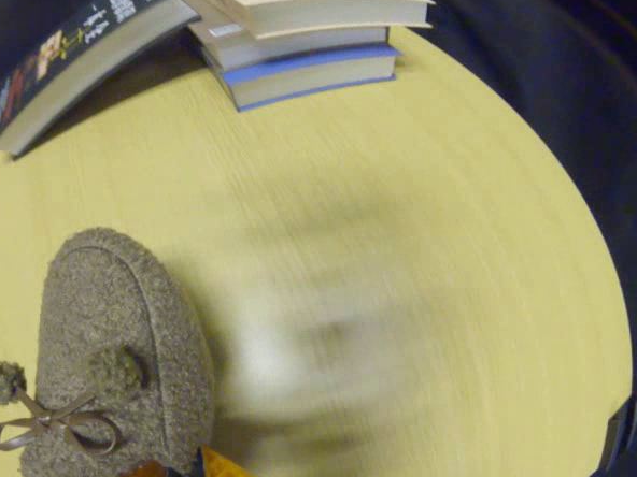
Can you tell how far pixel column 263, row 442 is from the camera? In this image, the depth of pixel column 263, row 442 is roughly 18.3 cm.
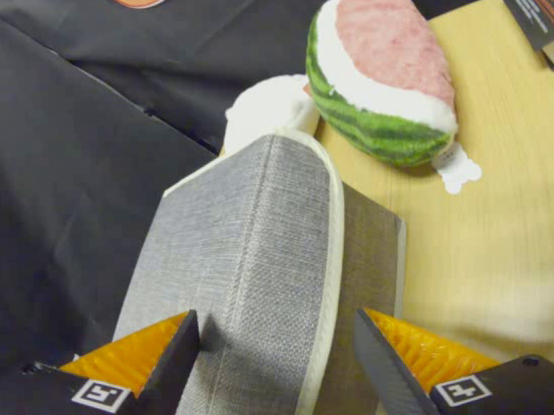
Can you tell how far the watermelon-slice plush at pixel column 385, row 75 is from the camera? In this image, the depth of the watermelon-slice plush at pixel column 385, row 75 is roughly 24.4 cm.
